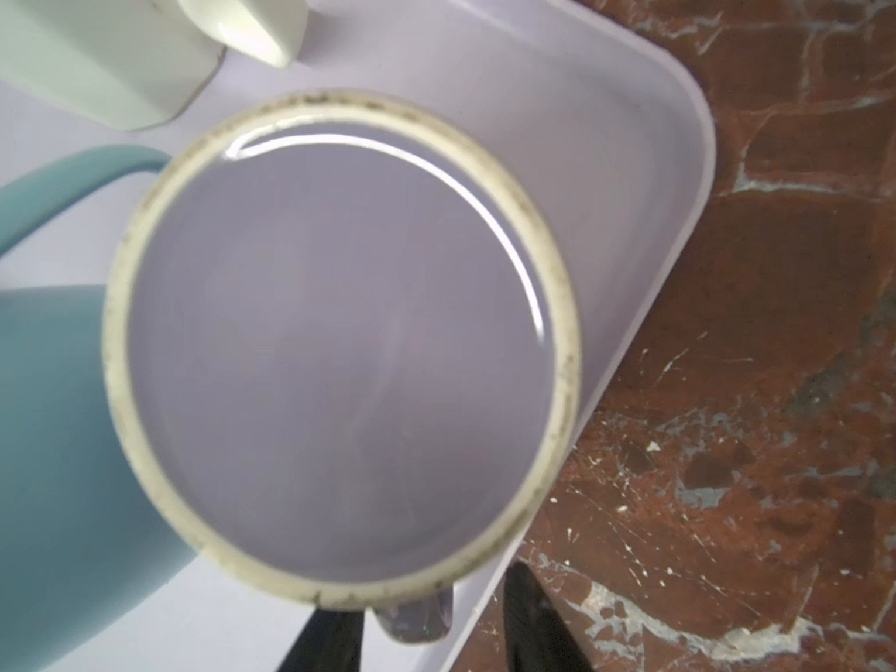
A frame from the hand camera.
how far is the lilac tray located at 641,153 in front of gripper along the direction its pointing 82 mm
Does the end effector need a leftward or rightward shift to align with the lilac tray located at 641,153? right
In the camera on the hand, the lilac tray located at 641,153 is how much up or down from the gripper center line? 84 mm up
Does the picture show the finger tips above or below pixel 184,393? below
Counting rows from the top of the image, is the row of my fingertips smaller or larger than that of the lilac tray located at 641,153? larger
